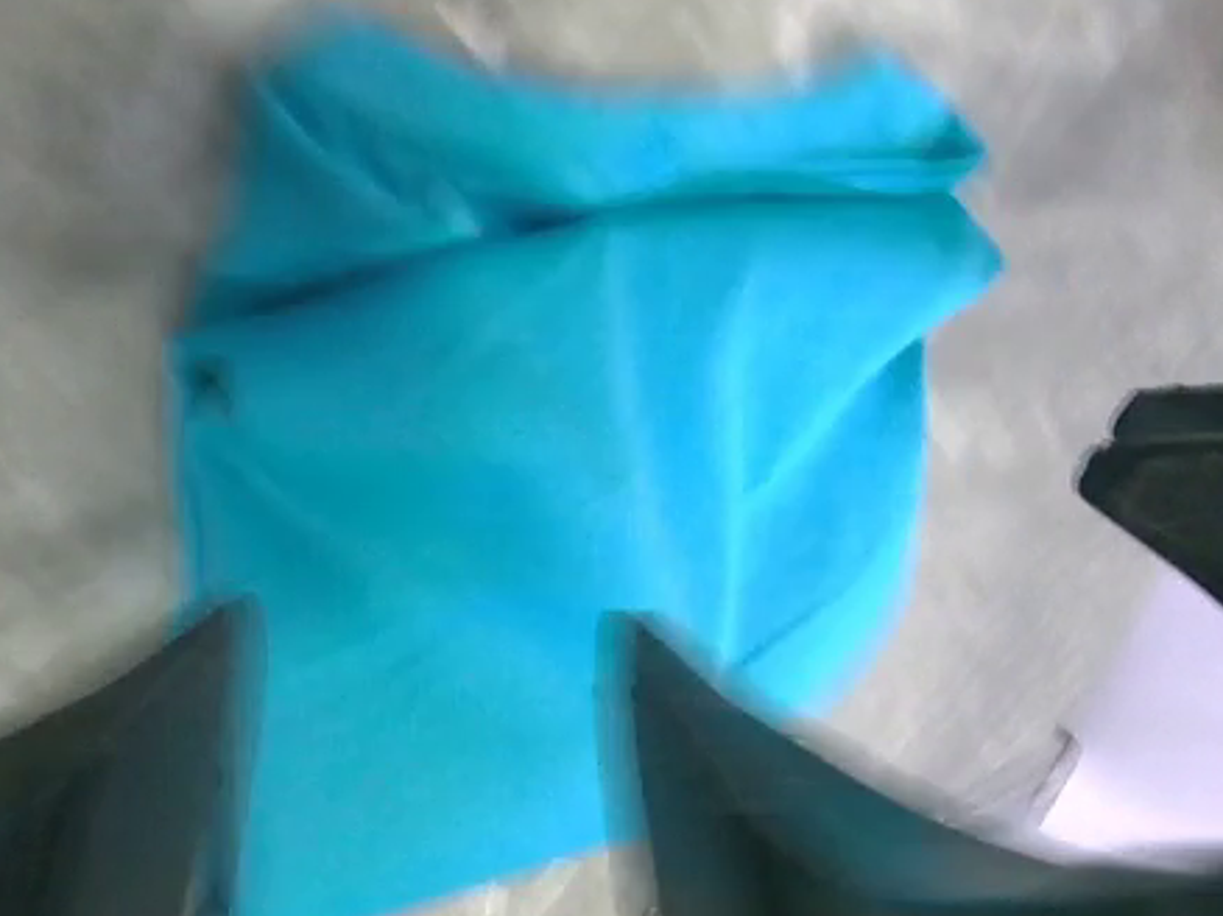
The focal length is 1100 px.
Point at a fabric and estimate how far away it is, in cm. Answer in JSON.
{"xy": [540, 356], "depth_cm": 21.9}
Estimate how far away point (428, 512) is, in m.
0.214
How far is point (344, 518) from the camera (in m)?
0.207
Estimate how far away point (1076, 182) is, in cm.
36.7
